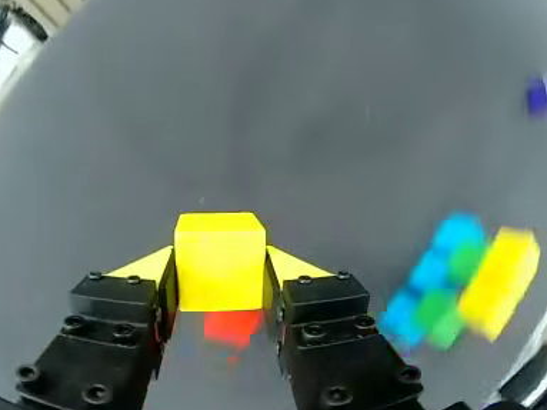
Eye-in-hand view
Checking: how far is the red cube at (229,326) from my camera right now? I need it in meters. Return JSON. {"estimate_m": 0.170}
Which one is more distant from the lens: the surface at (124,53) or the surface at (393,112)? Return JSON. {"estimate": "surface at (393,112)"}
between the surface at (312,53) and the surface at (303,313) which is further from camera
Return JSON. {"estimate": "surface at (312,53)"}
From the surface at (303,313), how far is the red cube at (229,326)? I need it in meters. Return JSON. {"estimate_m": 0.109}
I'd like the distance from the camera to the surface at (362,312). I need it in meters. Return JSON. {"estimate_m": 0.079}
